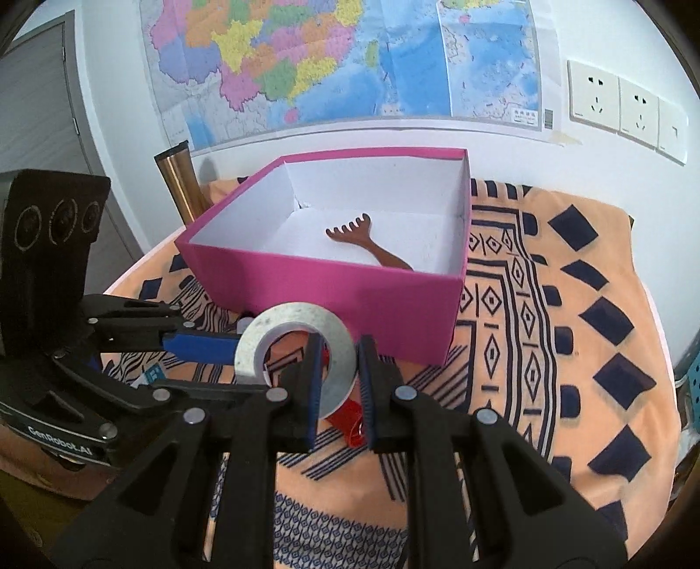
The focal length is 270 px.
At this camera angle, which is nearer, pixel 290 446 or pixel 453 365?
pixel 290 446

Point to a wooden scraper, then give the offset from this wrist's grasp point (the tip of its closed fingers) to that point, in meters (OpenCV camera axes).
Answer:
(368, 247), offset (0.035, -0.070, 0.209)

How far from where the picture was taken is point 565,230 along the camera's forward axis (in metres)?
0.270

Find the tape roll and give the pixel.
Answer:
(295, 357)

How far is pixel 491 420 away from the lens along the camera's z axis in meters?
0.060

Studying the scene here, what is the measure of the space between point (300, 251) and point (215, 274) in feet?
0.459

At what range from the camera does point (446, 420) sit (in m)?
0.064

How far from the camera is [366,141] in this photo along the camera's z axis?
0.397m

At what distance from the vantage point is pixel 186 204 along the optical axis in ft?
1.725

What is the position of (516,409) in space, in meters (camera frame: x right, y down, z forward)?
(0.141, 0.107, 0.159)

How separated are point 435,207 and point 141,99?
37.11 inches

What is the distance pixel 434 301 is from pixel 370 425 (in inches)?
4.23

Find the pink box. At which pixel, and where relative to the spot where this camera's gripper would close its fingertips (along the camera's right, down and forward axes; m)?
(333,285), offset (-0.006, -0.029, 0.063)

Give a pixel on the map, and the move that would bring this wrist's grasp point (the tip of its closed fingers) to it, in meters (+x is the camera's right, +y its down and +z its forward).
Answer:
(350, 57), offset (0.016, -0.364, 0.179)

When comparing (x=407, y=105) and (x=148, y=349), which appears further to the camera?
(x=407, y=105)

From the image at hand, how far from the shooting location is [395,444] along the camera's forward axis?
67 millimetres

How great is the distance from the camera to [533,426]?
14.3 centimetres

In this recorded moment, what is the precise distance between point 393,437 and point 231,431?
4.7cm

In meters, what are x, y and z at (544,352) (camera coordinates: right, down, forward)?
(0.186, 0.071, 0.184)

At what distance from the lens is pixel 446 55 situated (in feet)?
0.813

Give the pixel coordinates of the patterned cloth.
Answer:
[569,350]

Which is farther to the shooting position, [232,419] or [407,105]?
[407,105]
